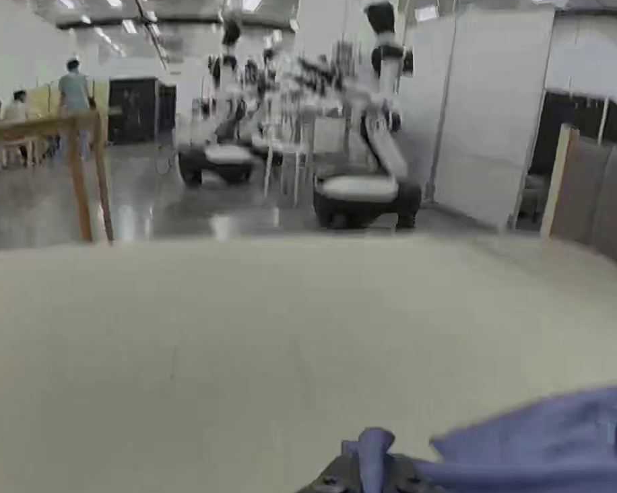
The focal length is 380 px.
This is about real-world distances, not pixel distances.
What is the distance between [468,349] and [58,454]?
498 mm

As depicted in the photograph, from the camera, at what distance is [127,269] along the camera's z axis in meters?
0.690

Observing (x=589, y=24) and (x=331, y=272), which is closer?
(x=331, y=272)

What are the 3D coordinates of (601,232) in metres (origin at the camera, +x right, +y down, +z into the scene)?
(0.854, -0.067, 0.905)

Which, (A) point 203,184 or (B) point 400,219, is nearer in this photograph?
(B) point 400,219

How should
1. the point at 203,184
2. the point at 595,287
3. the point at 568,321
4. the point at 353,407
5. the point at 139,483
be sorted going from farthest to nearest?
the point at 203,184 > the point at 595,287 > the point at 568,321 > the point at 353,407 > the point at 139,483

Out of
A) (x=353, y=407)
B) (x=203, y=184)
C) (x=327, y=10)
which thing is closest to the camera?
(x=353, y=407)

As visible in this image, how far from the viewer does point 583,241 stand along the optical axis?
3.191 feet

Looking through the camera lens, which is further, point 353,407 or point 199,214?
point 199,214

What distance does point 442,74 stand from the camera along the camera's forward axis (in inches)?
126.37

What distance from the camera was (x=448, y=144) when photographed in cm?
321.3

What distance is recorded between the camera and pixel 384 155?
97.10 inches

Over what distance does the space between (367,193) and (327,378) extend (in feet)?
6.734

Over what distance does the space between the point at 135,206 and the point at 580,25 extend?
7945mm

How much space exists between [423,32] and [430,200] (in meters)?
1.772

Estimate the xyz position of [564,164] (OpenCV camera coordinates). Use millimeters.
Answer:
(822, -296, 1050)

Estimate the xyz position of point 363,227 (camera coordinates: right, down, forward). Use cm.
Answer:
(35.0, -12.4, 244.8)

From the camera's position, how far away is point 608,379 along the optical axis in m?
0.392

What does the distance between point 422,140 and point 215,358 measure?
358.5 centimetres

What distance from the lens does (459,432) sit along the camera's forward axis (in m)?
0.323

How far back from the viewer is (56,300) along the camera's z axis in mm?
554

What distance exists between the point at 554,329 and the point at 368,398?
372 mm

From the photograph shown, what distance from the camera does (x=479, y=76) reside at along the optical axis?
278.0 cm
